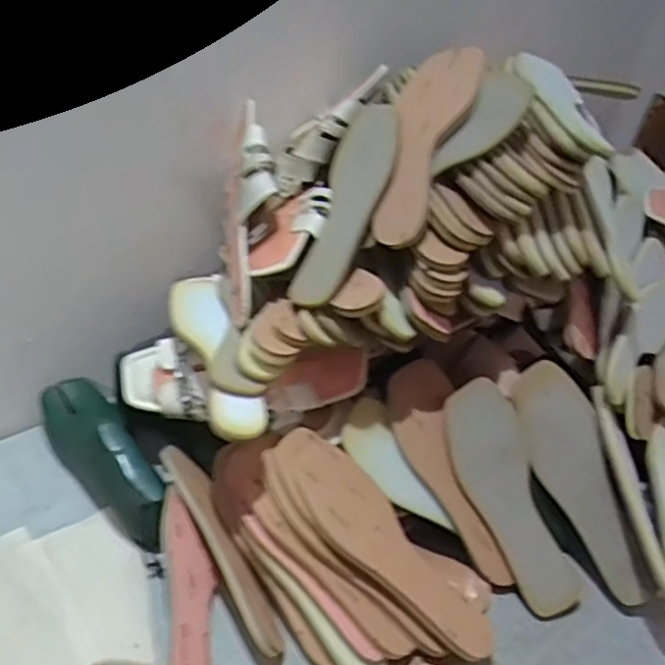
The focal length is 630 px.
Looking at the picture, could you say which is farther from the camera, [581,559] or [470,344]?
[470,344]

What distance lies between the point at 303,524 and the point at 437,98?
0.45 metres

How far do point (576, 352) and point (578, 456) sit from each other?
11.4 centimetres

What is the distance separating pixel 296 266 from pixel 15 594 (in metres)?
0.41

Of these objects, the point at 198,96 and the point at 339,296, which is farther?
the point at 198,96

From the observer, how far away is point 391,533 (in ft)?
1.96

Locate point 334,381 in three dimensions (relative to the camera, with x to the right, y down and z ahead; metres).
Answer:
(0.003, 0.051, 0.663)

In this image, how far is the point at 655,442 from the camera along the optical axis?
0.71 m

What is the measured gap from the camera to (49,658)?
55.6cm

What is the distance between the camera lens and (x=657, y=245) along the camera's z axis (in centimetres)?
77.7

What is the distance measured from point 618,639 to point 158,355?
0.55 metres

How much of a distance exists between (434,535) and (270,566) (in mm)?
174

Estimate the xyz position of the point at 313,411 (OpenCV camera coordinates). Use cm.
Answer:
(-2.1, 8.6, 68.3)

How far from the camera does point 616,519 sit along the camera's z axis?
0.63 m

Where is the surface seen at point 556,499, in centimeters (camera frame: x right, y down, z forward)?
(23.5, 17.6, 65.8)

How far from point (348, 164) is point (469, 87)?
14.2 centimetres

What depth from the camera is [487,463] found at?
658mm

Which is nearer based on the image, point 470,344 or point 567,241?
point 567,241

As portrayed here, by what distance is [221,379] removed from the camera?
60.6 centimetres

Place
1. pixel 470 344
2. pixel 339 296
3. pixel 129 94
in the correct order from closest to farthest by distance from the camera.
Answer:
pixel 339 296 < pixel 129 94 < pixel 470 344

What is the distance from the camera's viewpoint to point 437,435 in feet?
2.16

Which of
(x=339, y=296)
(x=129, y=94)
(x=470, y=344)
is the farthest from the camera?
(x=470, y=344)

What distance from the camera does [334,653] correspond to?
1.855ft
